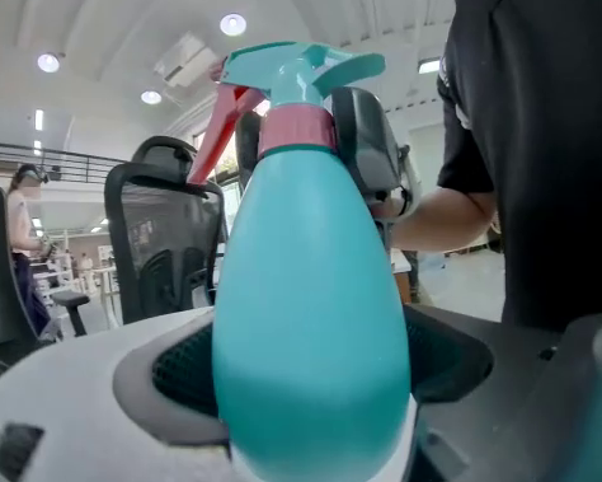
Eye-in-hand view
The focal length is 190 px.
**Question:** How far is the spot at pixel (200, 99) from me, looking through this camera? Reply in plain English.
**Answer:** That's 413.6 centimeters.

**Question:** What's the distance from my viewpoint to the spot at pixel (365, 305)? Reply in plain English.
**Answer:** About 6.8 centimeters from the camera.

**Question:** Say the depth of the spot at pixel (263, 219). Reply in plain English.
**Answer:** Roughly 7.9 centimeters from the viewpoint.

